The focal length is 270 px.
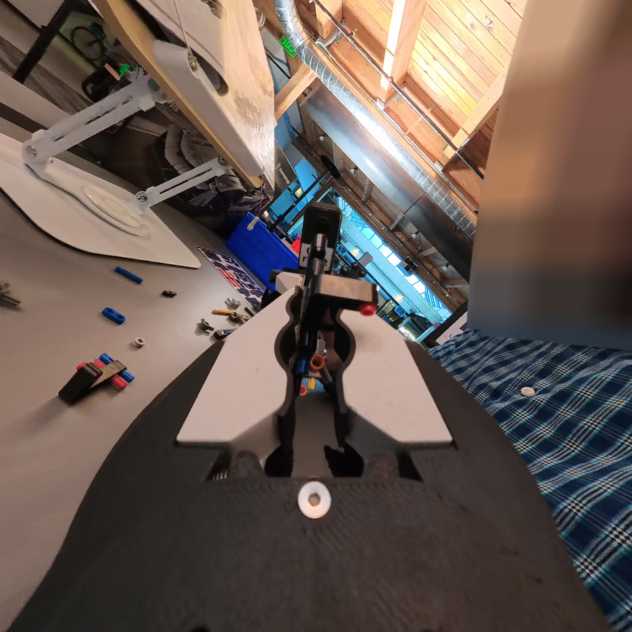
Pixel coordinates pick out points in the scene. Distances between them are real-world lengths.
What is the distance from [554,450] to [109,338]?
33.9cm

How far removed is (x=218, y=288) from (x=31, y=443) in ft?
1.06

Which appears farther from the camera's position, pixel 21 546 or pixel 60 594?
pixel 21 546

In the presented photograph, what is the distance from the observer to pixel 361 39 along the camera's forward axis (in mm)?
3641

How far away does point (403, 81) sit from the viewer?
3.65 metres

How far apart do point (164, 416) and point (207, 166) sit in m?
0.41

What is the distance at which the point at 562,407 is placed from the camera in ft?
0.72

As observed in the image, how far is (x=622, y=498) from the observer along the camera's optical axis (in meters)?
0.15

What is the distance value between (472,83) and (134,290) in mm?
4246

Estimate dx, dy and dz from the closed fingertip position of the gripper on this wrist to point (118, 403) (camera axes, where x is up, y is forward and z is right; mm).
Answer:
(-67, 6, -118)

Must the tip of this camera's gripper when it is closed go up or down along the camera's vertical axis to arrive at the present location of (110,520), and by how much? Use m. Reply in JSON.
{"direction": "down", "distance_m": 0.054}

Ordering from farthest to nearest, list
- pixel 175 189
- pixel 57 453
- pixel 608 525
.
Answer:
1. pixel 175 189
2. pixel 608 525
3. pixel 57 453

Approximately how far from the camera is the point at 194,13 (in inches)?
7.86

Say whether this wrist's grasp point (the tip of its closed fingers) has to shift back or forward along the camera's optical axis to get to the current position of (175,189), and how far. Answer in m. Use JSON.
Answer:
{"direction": "forward", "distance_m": 0.231}

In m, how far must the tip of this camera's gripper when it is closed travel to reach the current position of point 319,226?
0.19

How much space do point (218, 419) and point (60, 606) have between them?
0.117 ft

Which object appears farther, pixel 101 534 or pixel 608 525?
pixel 608 525

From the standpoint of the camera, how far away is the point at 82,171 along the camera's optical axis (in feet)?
1.13

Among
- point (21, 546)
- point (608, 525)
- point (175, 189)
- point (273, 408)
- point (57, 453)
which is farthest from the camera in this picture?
point (175, 189)

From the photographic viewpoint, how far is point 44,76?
9.180ft

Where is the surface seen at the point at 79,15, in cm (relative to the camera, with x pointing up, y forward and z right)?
(390.8, 345.4, -308.1)

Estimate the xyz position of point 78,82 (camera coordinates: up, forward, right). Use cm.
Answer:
(304.2, 344.8, -308.4)

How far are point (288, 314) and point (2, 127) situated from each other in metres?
0.42

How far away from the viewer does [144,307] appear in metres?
0.24

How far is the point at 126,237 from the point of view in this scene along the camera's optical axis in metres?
0.30

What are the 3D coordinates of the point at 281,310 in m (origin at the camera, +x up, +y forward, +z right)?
(0.002, 0.110, -0.014)

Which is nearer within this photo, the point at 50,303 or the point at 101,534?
the point at 101,534
